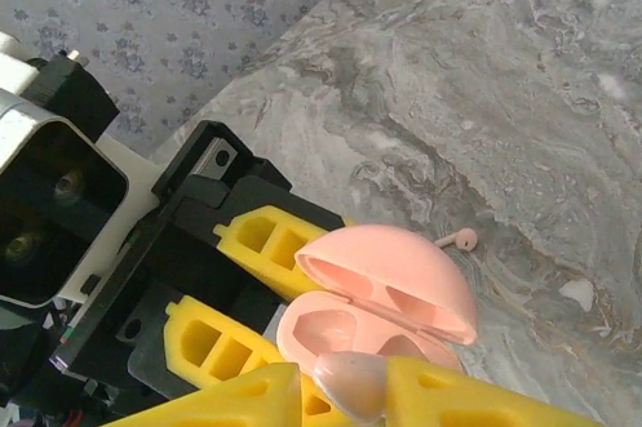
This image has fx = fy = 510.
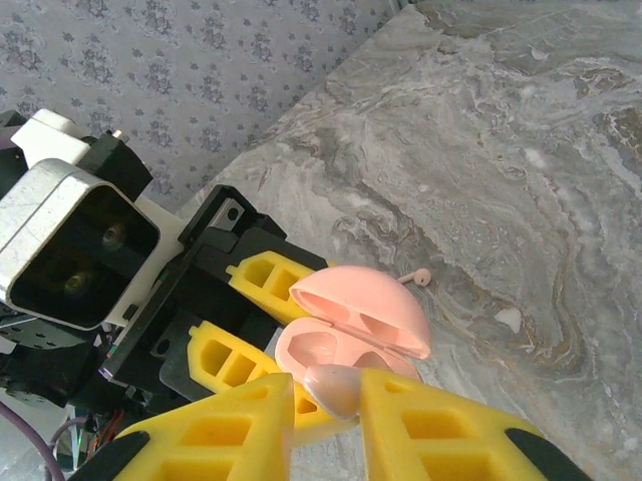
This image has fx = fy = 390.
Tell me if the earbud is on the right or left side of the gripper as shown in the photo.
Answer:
Right.
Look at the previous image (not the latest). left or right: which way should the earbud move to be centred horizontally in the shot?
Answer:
Left.
